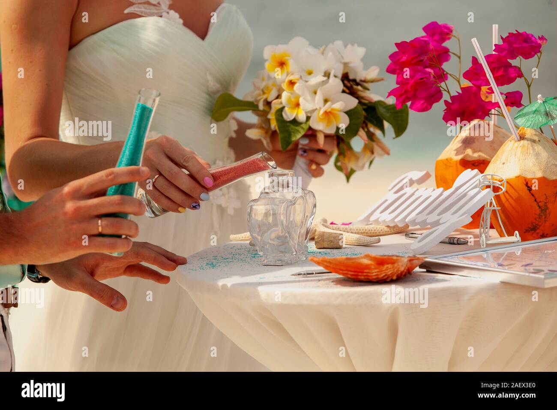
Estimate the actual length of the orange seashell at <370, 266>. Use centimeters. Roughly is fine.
close to 10 centimeters
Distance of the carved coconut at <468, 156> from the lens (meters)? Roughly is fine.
Looks like 1.08 meters.
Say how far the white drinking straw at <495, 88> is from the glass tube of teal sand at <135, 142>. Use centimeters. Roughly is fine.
About 46 centimeters apart.
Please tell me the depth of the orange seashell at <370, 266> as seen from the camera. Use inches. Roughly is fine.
About 31 inches.
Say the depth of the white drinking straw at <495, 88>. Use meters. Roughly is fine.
The depth is 1.01 meters.
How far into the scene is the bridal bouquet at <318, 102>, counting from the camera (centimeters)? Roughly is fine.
Roughly 110 centimeters from the viewpoint.
